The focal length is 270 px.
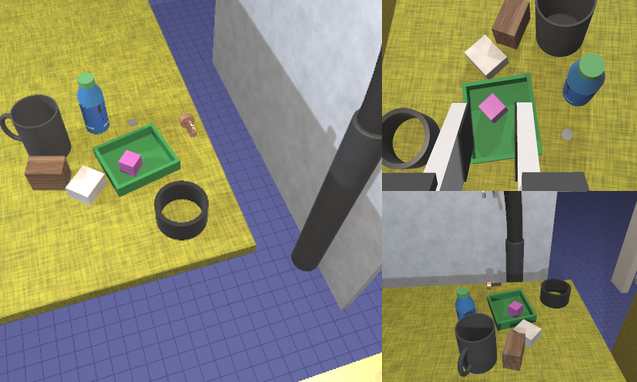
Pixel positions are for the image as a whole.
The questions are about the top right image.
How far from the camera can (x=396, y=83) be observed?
478mm

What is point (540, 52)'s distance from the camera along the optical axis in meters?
0.463

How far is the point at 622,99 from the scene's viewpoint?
429 millimetres

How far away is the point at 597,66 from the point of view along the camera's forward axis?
31.8 cm

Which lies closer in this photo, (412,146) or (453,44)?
(412,146)

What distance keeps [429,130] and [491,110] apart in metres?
0.096

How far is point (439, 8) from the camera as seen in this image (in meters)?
0.507

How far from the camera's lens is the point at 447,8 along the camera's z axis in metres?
0.505

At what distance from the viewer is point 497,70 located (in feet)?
1.480

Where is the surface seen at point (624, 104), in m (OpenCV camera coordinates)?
(0.184, 0.014, 0.427)

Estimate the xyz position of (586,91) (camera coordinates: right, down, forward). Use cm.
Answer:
(10.1, -0.5, 34.8)

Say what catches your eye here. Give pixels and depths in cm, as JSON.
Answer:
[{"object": "bottle", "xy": [584, 79], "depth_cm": 33.4}, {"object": "mug", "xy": [561, 34], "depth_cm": 37.9}, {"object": "block", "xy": [493, 108], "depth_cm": 41.2}, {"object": "tray", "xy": [503, 128], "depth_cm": 43.4}, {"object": "coin", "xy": [567, 134], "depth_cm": 42.3}]

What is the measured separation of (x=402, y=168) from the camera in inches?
15.36

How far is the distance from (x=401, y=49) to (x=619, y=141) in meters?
0.408

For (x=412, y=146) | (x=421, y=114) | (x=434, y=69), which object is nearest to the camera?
(x=421, y=114)

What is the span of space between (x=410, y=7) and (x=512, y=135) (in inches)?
12.34

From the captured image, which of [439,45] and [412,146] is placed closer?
[412,146]

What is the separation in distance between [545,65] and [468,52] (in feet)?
0.432
